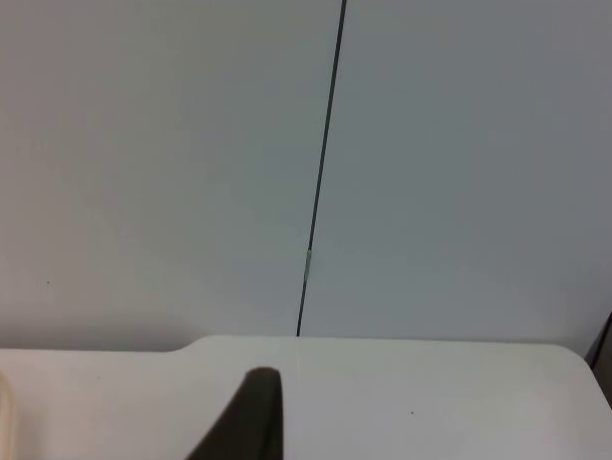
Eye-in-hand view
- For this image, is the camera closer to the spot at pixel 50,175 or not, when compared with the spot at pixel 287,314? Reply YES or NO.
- YES
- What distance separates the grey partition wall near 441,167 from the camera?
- 24.7 in
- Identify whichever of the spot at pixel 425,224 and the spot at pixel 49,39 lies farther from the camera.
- the spot at pixel 425,224
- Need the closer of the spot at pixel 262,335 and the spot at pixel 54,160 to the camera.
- the spot at pixel 54,160
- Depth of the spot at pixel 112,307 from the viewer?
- 28.4 in
